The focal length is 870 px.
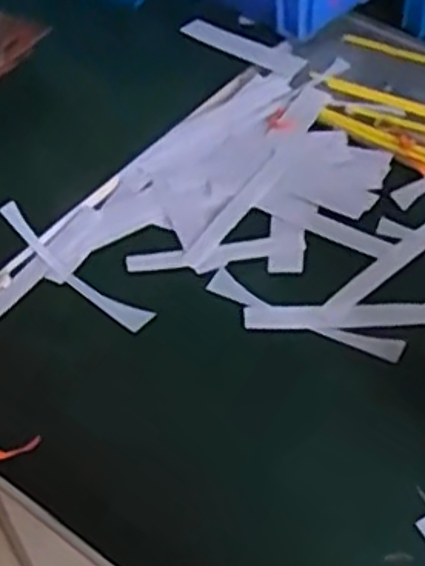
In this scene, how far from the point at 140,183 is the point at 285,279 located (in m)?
0.127

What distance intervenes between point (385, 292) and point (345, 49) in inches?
9.35

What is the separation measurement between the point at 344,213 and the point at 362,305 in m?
0.077

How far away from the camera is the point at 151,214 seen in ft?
1.868

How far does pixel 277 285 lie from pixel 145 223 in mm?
100

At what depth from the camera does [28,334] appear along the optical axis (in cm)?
50.6

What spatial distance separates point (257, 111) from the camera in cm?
62.5

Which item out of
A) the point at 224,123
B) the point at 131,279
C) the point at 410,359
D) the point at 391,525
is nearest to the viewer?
the point at 391,525

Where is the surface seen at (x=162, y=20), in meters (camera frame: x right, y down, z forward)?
(-0.041, -0.212, 0.726)

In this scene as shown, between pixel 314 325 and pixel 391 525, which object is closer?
pixel 391 525

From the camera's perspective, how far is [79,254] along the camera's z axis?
0.546 meters

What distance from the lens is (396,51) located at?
0.674 m

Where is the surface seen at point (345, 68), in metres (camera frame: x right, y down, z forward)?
(0.098, -0.157, 0.656)

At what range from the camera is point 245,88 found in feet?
2.108

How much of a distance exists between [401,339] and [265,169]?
0.515ft

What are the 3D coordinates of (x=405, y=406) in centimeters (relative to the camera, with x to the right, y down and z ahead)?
(10.3, 6.6, 46.3)

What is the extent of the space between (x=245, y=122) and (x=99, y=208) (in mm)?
124

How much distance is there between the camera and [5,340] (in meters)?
0.504

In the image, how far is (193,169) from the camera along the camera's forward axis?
59.3 centimetres

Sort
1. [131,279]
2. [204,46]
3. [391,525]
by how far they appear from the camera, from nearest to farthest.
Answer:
[391,525] → [131,279] → [204,46]

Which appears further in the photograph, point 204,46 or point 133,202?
point 204,46

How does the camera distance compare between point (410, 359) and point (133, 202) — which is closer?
point (410, 359)

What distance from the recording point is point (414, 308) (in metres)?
0.507
